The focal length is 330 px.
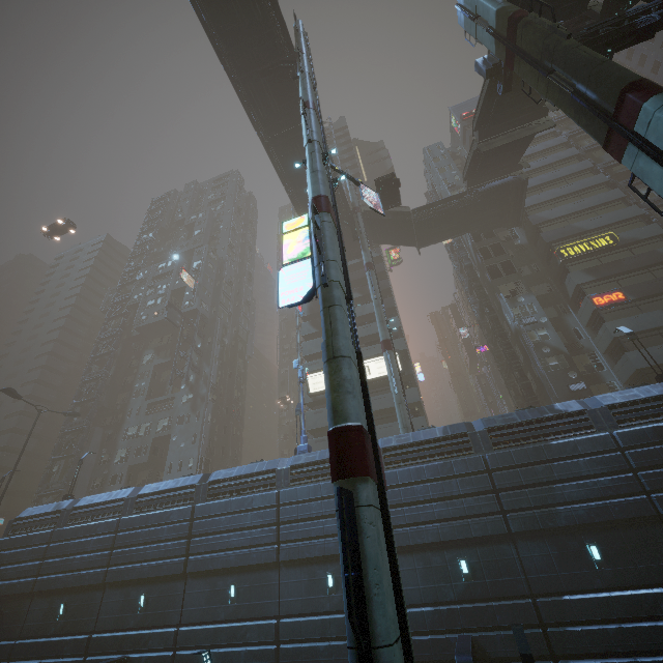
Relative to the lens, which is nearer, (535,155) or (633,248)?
(633,248)

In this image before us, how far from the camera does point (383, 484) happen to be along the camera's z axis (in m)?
7.46

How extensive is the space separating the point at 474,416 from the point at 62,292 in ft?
307

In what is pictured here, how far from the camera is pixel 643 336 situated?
27.0 m

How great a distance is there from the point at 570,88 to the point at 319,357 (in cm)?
3189

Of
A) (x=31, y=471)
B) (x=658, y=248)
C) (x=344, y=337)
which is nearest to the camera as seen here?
(x=344, y=337)

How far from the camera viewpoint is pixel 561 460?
53.9ft

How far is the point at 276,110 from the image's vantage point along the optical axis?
29.5 metres

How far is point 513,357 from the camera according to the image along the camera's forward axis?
32156 mm

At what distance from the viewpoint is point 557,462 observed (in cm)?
1630

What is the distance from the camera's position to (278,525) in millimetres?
19219

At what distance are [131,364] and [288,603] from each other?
4843 cm

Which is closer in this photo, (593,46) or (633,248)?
(593,46)

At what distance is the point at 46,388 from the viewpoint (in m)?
60.9

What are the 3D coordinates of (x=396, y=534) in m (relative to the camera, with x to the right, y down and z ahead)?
(3.30, 10.32, 16.89)

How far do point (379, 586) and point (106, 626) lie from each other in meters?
23.4

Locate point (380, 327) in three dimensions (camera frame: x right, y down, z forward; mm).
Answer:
(4045, -298, 27250)

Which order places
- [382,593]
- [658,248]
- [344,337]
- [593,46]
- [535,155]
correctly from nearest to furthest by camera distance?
1. [382,593]
2. [344,337]
3. [593,46]
4. [658,248]
5. [535,155]

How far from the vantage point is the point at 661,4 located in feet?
46.7

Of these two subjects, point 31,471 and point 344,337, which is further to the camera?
point 31,471

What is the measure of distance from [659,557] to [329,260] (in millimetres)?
18028

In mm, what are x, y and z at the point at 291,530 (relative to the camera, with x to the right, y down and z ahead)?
(-2241, 11204, 18625)

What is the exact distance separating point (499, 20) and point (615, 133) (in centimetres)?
1051
